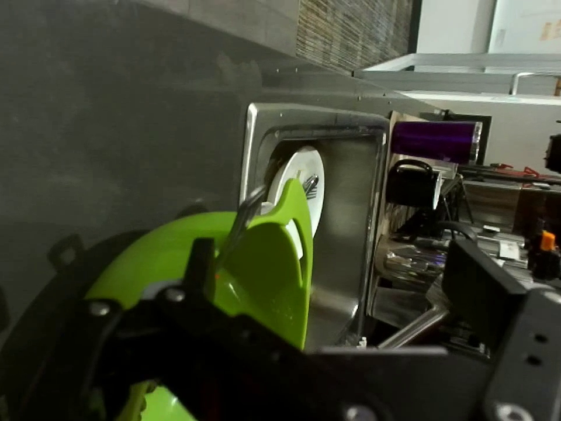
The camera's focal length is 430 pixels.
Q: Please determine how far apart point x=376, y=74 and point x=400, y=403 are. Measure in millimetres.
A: Around 3731 mm.
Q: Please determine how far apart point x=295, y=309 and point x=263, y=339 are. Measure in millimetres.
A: Around 232 mm.
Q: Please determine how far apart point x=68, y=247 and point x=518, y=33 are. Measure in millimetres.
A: Around 5081 mm.
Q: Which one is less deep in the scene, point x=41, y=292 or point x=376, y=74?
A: Point x=41, y=292.
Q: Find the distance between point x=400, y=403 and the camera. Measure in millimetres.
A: Around 83 mm.
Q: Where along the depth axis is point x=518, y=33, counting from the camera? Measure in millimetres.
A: Around 4337 mm.
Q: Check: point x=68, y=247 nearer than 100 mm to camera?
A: No.
